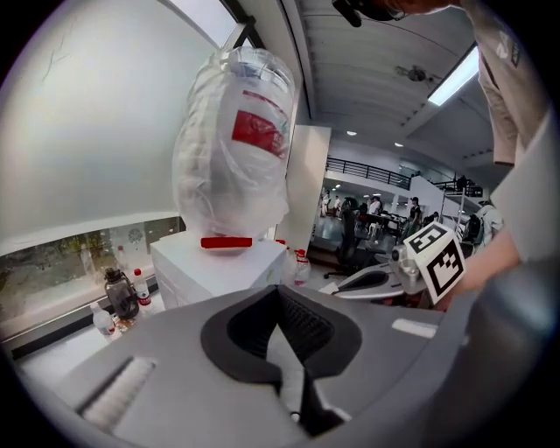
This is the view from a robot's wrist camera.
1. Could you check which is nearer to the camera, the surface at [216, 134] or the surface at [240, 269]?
The surface at [216, 134]
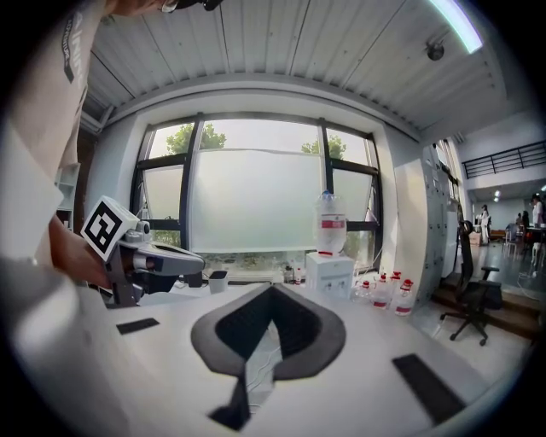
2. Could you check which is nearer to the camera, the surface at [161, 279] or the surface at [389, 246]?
The surface at [161, 279]
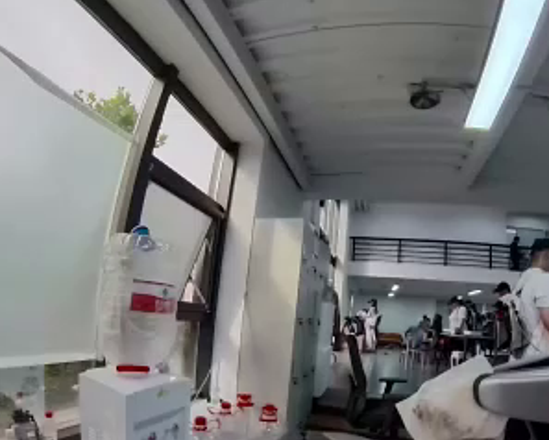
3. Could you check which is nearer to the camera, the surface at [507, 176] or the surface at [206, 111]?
The surface at [206, 111]
